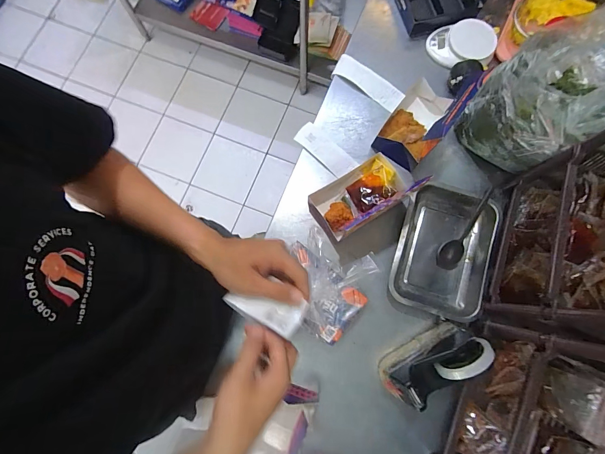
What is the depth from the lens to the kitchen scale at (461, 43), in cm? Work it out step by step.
Opposite edges: (425, 46), (497, 39)
Actual size across the view ≈ 17.1 cm
Apparent size = √((497 - 425)² + (46 - 39)²) = 72 px
Focal length ≈ 300 px
Distance from the camera = focal length × actual size / apparent size = 300 × 17.1 / 72 = 71.2 cm
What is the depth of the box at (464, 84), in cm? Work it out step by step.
Opposite edges: (476, 60), (389, 159)
Actual size across the view ≈ 26.6 cm
Apparent size = √((476 - 389)² + (159 - 60)²) = 132 px
Distance from the camera = focal length × actual size / apparent size = 300 × 26.6 / 132 = 60.5 cm
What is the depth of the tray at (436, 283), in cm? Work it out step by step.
Opposite edges: (463, 193), (431, 314)
Actual size across the view ≈ 26.0 cm
Apparent size = √((463 - 431)² + (314 - 193)²) = 125 px
Distance from the camera = focal length × actual size / apparent size = 300 × 26.0 / 125 = 62.4 cm
